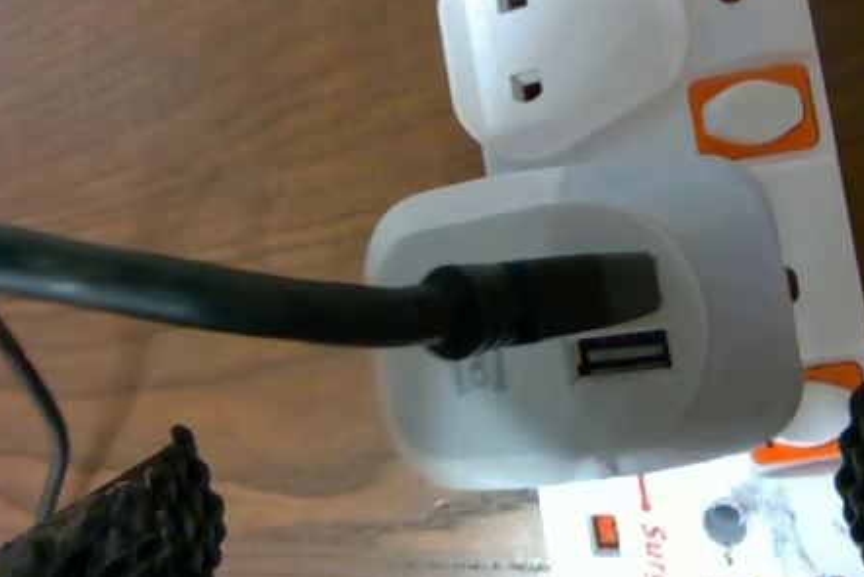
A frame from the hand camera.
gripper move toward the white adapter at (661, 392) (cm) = right by 2.1, up by 1.8, back by 0.2
